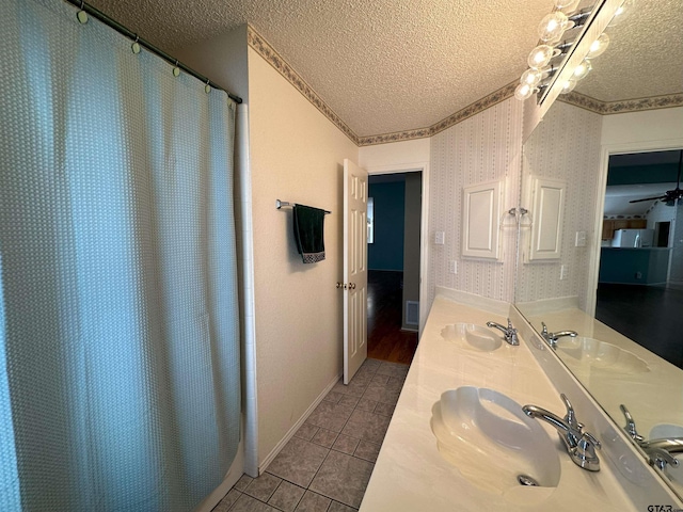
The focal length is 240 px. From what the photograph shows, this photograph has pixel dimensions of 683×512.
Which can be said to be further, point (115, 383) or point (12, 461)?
point (115, 383)

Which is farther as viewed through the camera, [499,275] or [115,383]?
[499,275]

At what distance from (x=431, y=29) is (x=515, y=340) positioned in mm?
1604

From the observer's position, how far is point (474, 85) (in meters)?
1.61

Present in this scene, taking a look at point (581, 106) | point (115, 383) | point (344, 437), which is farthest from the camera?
point (344, 437)

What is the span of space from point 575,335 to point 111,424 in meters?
1.59

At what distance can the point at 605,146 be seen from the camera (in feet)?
2.55

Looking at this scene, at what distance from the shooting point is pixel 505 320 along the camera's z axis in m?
1.59

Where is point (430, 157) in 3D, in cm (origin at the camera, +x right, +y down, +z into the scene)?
(84, -93, 228)

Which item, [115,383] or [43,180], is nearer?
[43,180]

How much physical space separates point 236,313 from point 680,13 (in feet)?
5.37

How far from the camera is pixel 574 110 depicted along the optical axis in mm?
976

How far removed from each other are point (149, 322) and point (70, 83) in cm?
73

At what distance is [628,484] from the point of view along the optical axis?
0.51 metres

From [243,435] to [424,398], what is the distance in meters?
1.08

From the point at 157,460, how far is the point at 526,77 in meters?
2.19

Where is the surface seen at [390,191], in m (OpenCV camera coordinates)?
(1.39, -1.84, 6.88)

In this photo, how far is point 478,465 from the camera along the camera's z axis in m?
0.77

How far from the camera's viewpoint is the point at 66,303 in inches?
26.6

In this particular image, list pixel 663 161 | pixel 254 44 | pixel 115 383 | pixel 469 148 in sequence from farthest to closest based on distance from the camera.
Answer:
pixel 469 148, pixel 254 44, pixel 115 383, pixel 663 161

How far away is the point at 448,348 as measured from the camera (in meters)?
1.21

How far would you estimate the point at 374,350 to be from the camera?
9.32 ft

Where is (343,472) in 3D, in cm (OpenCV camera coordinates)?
(1, 123, 137)
